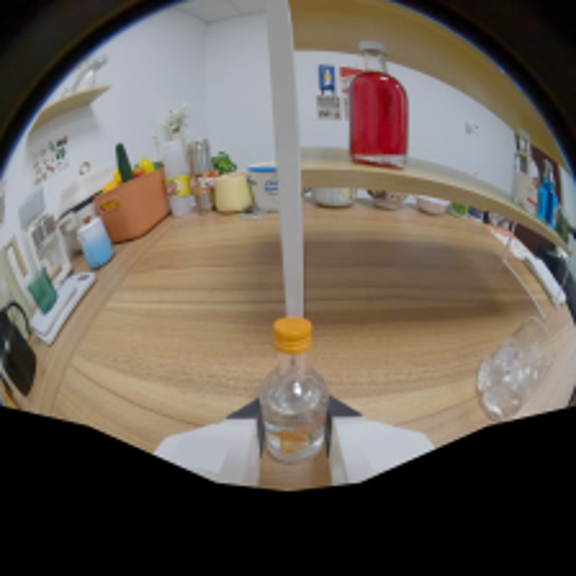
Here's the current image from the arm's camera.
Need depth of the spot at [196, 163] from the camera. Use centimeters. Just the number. 45.4
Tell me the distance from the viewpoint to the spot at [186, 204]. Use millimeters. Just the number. 529
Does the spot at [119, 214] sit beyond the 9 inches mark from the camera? Yes.
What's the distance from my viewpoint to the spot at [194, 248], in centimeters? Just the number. 38.5
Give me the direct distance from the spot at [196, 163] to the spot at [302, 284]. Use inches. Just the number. 19.4
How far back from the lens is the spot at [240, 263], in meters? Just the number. 0.331
